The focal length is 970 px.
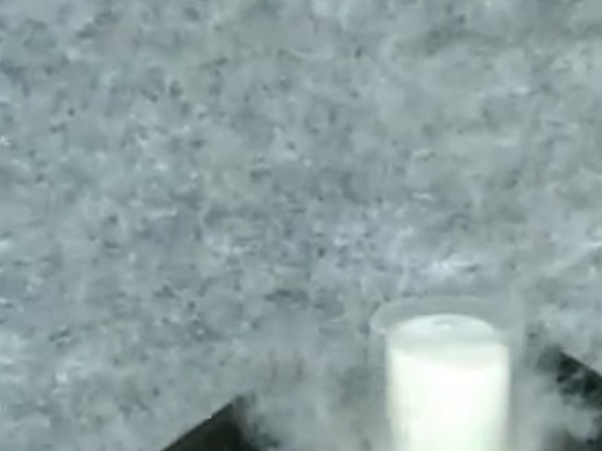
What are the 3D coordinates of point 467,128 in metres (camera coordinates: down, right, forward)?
(-0.011, 0.018, 0.107)

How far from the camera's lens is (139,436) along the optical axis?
0.125m

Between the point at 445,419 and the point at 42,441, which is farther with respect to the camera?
the point at 42,441

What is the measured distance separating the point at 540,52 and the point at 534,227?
0.065ft

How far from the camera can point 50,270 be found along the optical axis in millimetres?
119

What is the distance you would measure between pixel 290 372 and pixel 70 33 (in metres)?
0.046

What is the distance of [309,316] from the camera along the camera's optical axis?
0.382ft

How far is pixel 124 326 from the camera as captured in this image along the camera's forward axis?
4.74 inches

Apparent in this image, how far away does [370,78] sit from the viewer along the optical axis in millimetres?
107

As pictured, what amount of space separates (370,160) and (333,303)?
0.059ft

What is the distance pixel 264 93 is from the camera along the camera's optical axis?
0.359ft

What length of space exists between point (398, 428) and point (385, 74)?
39 mm

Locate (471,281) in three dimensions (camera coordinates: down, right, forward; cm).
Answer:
(0.7, 2.0, 11.2)

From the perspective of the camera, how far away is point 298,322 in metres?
0.117

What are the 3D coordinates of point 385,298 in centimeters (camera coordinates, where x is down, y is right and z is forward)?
(0.9, 1.0, 11.5)

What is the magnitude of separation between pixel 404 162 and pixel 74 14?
40 mm

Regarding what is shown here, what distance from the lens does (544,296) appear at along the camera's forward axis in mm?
112

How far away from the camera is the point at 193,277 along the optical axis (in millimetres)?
117

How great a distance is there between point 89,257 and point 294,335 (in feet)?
0.085
